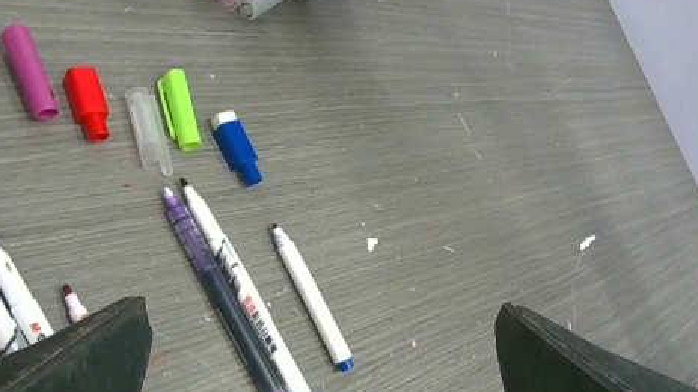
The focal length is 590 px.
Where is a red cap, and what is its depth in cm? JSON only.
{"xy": [83, 86], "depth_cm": 26.6}
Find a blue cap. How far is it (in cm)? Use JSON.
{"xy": [231, 137], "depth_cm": 30.4}
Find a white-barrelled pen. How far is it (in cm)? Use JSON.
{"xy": [288, 251], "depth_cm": 30.7}
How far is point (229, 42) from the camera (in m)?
0.341
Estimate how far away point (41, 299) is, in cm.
23.7
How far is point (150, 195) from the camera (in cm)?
28.0
